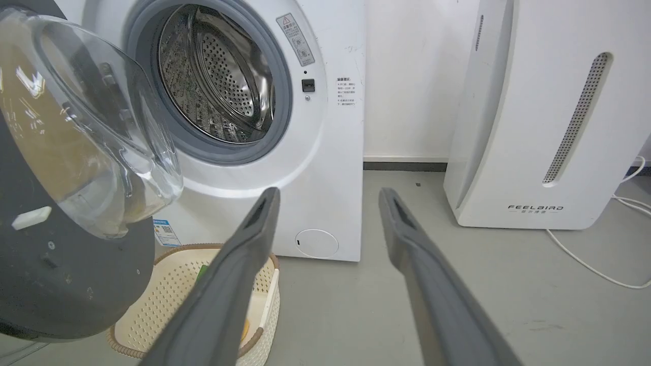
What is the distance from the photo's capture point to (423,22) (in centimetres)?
76.6

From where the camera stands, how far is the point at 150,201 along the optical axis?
304 mm

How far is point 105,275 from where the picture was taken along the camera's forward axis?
0.238 m

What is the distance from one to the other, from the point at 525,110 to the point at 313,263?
62.8 cm

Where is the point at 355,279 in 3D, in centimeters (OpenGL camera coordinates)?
(8.2, -26.1, -65.1)

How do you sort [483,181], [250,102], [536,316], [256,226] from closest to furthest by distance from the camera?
[256,226] → [536,316] → [483,181] → [250,102]

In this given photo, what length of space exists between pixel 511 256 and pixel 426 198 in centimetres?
31.1

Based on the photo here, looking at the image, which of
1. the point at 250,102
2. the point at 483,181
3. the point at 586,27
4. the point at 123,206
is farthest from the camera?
the point at 250,102

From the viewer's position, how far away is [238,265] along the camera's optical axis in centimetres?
7.5

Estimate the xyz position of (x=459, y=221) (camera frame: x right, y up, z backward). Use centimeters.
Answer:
(41.3, -13.0, -75.9)

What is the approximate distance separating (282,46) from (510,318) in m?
0.727

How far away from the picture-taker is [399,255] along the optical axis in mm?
88

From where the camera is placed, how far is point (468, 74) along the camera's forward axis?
673mm

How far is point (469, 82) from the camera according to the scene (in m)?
0.667

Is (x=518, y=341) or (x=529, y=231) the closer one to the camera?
(x=518, y=341)

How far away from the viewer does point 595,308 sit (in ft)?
1.733

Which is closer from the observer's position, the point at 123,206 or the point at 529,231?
the point at 123,206

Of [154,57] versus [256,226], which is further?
[154,57]

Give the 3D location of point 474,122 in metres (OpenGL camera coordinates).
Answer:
(0.388, 0.146, -0.640)

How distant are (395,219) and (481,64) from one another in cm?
67.3

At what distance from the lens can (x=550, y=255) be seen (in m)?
0.656

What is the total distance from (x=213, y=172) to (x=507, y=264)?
78.7 centimetres

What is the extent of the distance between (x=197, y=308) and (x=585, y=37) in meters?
0.709
